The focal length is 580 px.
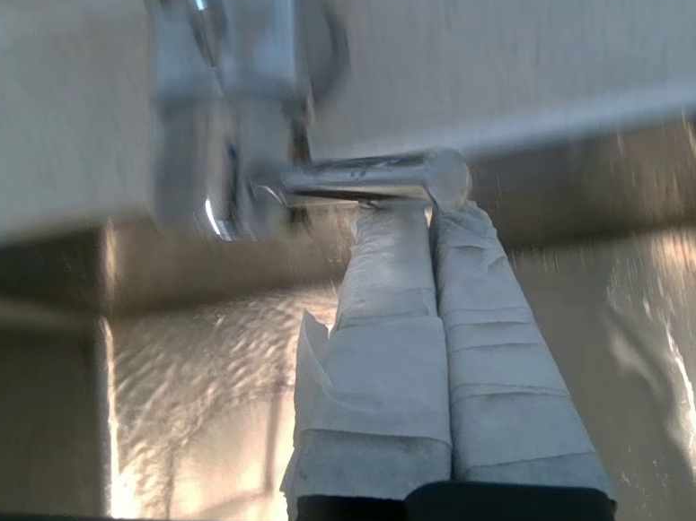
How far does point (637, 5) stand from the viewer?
23.0 cm

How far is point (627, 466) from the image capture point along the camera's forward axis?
0.396m

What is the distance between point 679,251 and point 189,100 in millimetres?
363

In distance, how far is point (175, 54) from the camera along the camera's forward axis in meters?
0.191

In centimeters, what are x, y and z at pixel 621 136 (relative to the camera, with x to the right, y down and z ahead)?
(11.7, -5.3, 24.3)

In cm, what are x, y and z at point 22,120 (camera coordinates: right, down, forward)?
(-15.9, -6.9, 28.8)

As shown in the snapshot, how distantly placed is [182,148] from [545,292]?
313 mm

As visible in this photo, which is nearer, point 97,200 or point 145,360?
point 97,200

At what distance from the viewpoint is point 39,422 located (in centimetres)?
40.9

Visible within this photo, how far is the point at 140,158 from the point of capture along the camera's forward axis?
269 mm

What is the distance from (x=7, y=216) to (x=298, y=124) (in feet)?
0.550

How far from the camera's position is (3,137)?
0.289 m

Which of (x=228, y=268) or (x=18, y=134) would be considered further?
(x=228, y=268)

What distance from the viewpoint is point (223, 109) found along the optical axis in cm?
18.6

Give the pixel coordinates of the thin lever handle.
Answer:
[365, 178]

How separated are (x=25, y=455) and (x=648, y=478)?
1.363 ft

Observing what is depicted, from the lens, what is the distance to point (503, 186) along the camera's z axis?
11.31 inches

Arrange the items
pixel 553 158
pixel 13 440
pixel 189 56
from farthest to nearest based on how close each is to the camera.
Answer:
pixel 13 440 → pixel 553 158 → pixel 189 56
